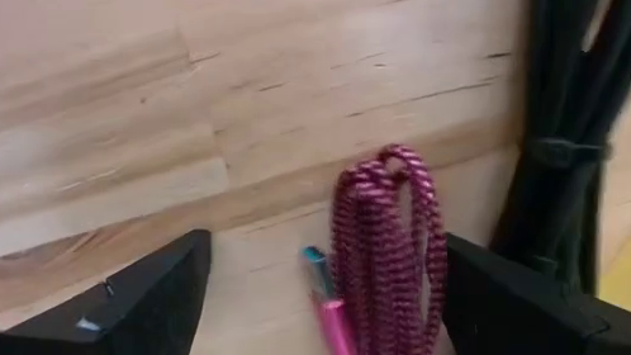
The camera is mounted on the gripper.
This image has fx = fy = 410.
(1) Can you measure point (140, 10) to point (459, 45)? In millimeters, please. A rough figure will do.
Solution: About 76 mm.
(2) camera to the stick @ (337, 331) distance pls
In millimeters, please. A rough figure will do.
Solution: It's roughly 113 mm from the lens.
(3) For point (140, 10) and point (351, 344), whose distance to the camera is larger?
Solution: My answer is point (351, 344).
(4) how far apart point (273, 94) and the stick @ (337, 331)
In millimeters, please. A rough figure will do.
Solution: 66 mm
(5) Estimate the distance from the camera to point (113, 240). In millimeters, please. A rough figure will do.
Solution: I'd say 103 mm.
